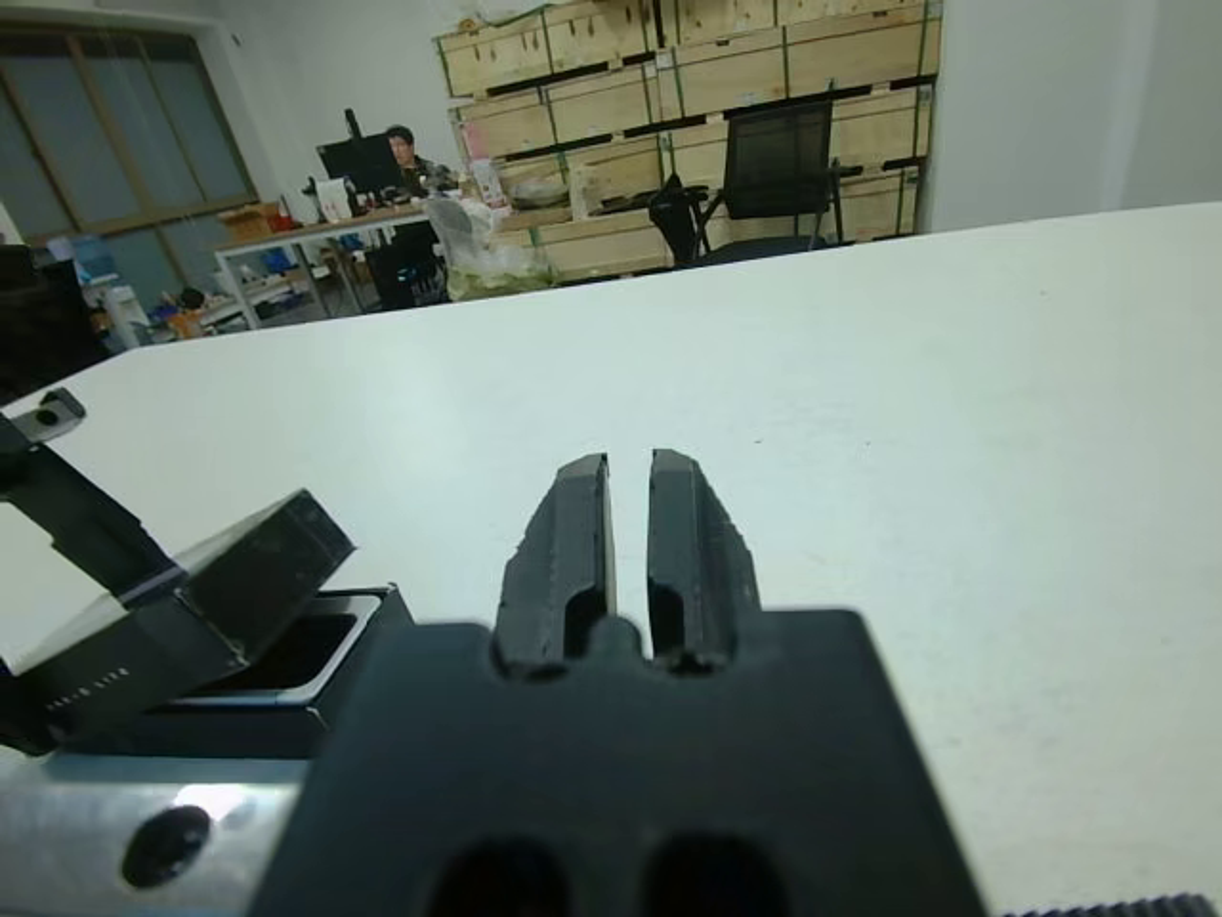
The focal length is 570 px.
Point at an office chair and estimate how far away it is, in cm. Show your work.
Position in the image: (774, 172)
Edges: (653, 200), (840, 171)
Span in pixels = √((840 − 653)² + (200 − 171)²) = 189 px
Physical span ≈ 66.9 cm
Depth = focal length × physical span ÷ span in pixels = 570 × 66.9 ÷ 189 = 201.8 cm
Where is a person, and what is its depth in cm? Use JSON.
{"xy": [403, 144], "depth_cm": 319.9}
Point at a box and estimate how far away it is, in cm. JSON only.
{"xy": [289, 660], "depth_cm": 16.9}
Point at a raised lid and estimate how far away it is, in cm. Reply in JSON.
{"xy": [182, 612], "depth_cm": 14.2}
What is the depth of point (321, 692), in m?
0.156
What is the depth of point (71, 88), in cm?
312.2
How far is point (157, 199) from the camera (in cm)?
362.2
